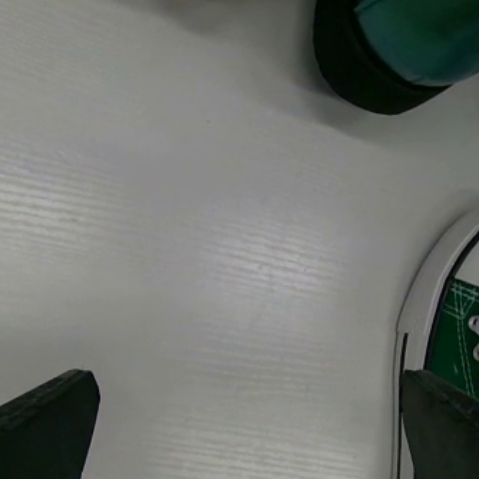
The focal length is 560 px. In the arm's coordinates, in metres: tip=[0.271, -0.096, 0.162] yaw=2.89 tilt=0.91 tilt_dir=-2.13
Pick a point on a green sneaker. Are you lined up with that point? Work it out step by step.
Green sneaker: pixel (476, 319)
Where the gripper would land if lowered straight down: (153, 341)
Offset right in the image ≈ 0.174 m
Offset up in the image ≈ 0.009 m
Image right, in the arm's axes = (cos(yaw), sin(yaw)) = (cos(2.89), sin(2.89)) = (-0.969, 0.249)
Image up, in the arm's axes = (-sin(yaw), cos(yaw)) = (-0.249, -0.969)
Move = offset right × image right + offset up × image up = 0.174 × (-0.969, 0.249) + 0.009 × (-0.249, -0.969) = (-0.171, 0.035) m
Goal = tip + move = (0.271, -0.096) + (-0.171, 0.035) = (0.100, -0.061) m
Distance to move = √((-0.171)² + 0.035²) = 0.175 m
Lined up (within 0.02 m)? 0.175 ≥ 0.02, so no
